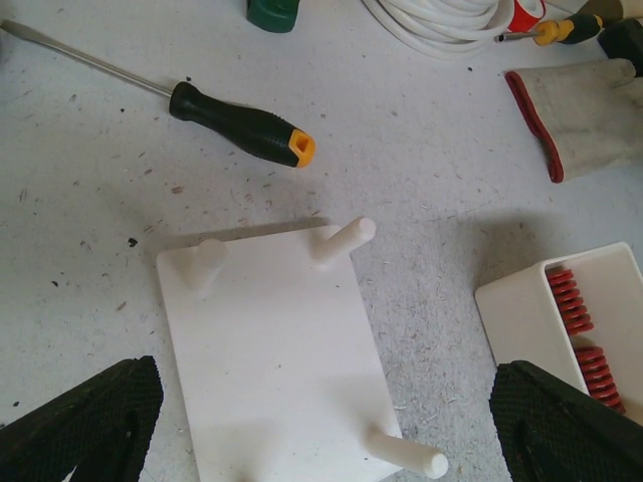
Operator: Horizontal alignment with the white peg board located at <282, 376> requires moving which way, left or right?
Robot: left
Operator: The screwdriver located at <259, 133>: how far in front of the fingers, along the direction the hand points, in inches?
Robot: 7.4 in
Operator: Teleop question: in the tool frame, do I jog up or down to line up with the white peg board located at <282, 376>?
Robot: down
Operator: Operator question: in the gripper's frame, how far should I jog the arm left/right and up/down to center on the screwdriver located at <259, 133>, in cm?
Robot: 4.7 cm left, 2.8 cm up
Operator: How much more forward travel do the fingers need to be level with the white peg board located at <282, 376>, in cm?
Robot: 9.9 cm
